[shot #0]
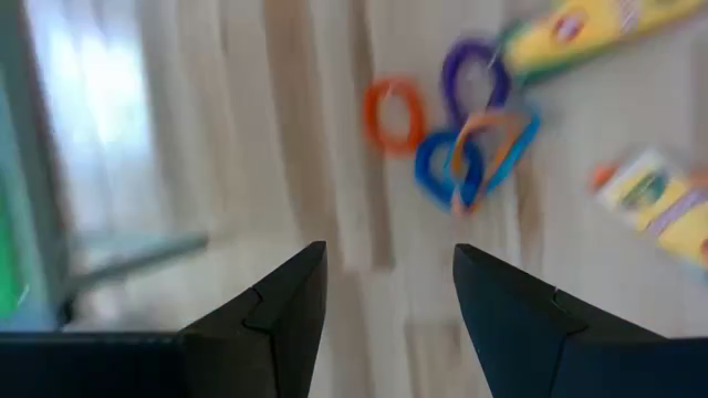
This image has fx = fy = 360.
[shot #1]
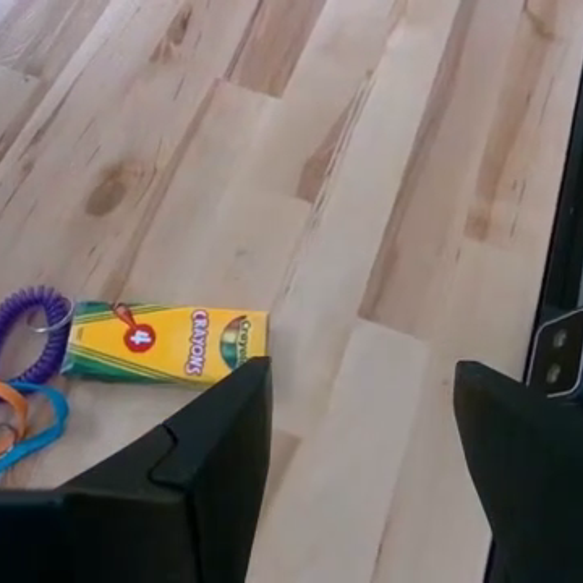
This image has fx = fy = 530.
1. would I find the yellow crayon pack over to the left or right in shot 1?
left
